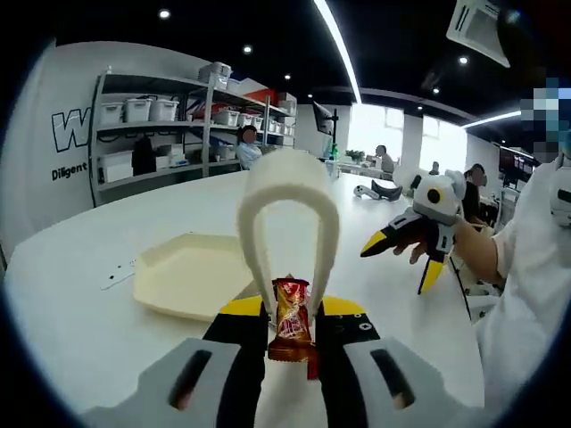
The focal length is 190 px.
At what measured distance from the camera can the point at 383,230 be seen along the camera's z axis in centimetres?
26.2

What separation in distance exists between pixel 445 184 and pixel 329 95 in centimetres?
597.8

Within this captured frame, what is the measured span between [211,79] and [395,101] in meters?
4.84

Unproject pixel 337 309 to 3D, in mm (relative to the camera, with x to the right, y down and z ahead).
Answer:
(25, 50, 87)

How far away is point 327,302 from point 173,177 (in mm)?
2843

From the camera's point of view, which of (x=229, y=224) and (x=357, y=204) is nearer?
(x=229, y=224)

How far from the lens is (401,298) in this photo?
24.6cm

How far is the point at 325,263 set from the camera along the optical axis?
6.4 cm

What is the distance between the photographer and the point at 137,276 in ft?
0.65

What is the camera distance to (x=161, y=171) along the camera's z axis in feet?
5.61

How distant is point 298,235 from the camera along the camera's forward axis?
0.45m

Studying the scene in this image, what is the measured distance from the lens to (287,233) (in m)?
0.46

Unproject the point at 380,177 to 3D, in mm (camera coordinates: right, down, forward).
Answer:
(1684, -663, 3161)

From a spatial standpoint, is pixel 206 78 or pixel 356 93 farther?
pixel 356 93

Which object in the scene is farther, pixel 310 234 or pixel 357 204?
pixel 357 204

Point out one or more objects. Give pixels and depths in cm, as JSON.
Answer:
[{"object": "red candy", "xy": [291, 317], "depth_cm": 12.5}, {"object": "hexagonal container", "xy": [191, 275], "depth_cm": 26.5}]

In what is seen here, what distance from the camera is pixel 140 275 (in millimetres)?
205

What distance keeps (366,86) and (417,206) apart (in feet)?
17.02
